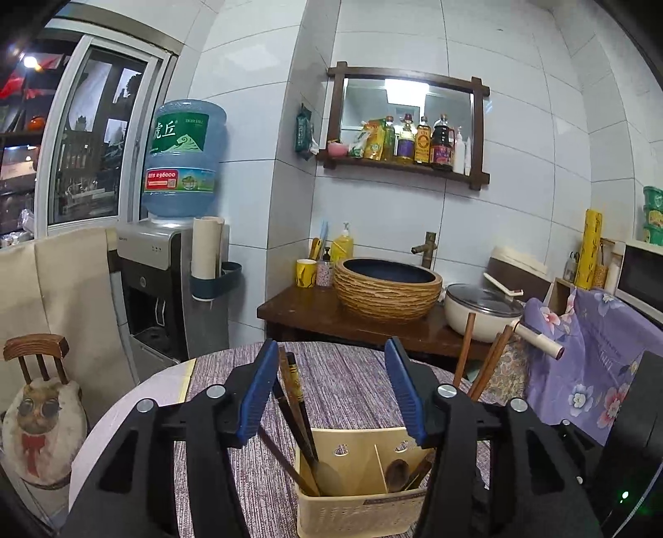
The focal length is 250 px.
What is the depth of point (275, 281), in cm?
92.9
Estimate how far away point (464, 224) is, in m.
1.01
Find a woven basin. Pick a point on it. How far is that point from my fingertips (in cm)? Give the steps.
Where the fingertips would meet: at (331, 344), depth ~ 13.1 cm
Woven basin: at (385, 290), depth ~ 72.2 cm
Ahead = object depth - fingertip depth = 72.2 - 13.1 = 59.1 cm
Right of the fingertips ~ 15.4 cm
Down from the fingertips ~ 0.1 cm
Distance = sqrt(ahead**2 + right**2 + down**2) = sqrt(59.1**2 + 15.4**2 + 0.1**2) = 61.1 cm
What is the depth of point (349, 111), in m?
1.01
